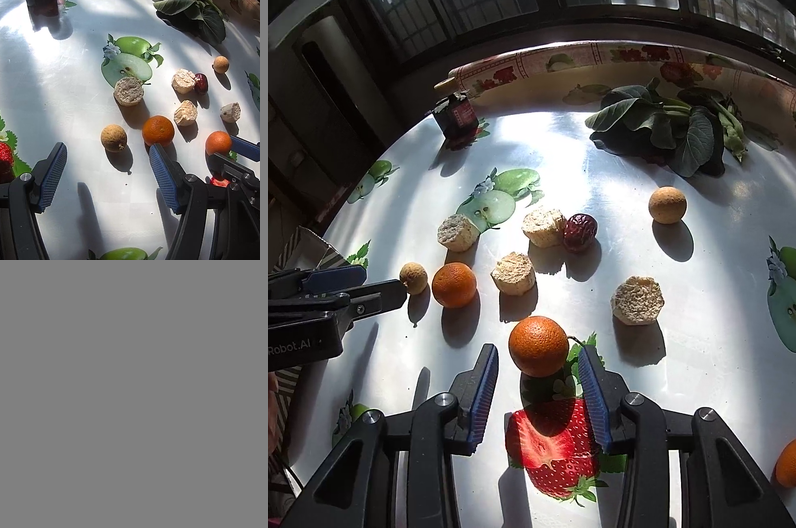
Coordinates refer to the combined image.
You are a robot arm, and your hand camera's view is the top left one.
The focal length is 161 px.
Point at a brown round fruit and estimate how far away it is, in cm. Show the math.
Position in the image: (113, 137)
Opposite edges: (113, 124), (113, 152)
Span in the image = 152 - 124 = 28 px
Actual span ≈ 2.5 cm
Depth = focal length × actual span / span in the image = 161 × 2.5 / 28 = 14.4 cm
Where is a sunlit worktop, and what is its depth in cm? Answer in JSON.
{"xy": [47, 83], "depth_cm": 16.9}
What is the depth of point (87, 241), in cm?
11.2
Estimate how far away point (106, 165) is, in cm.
14.4
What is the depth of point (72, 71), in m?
0.177
